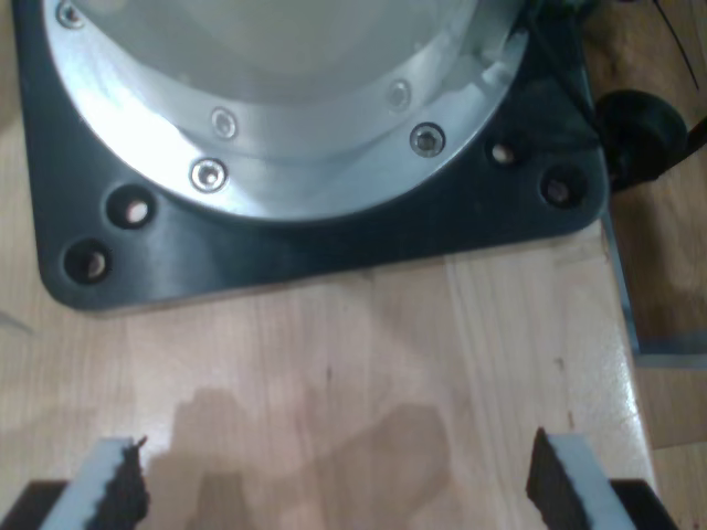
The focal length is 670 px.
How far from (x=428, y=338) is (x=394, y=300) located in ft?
0.042

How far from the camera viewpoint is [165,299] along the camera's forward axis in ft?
0.561

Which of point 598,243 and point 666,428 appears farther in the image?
point 666,428

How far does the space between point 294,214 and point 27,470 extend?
9.3 cm

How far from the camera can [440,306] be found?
176mm

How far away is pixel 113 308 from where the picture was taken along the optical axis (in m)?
0.170

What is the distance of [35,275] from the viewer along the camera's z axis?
0.175 meters

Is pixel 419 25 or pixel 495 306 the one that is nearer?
pixel 419 25

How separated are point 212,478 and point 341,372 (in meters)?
0.042

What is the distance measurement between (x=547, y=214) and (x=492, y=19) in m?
0.051

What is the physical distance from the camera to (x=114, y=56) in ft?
0.529

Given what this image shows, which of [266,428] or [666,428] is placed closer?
[266,428]

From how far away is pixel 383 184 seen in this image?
6.44 inches

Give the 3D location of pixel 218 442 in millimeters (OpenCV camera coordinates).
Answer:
(-35, 44, 171)

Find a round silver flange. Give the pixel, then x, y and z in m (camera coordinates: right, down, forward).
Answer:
(299, 99), at (-0.012, -0.036, 0.141)

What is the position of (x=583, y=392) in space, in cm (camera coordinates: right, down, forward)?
(5.9, 3.1, 17.4)

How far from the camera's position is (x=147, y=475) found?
6.69 inches

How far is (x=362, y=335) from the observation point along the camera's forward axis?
17.4 centimetres

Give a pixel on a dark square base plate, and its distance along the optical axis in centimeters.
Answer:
(322, 254), 17.3 centimeters

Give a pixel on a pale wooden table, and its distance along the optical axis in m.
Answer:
[354, 366], 0.174 m
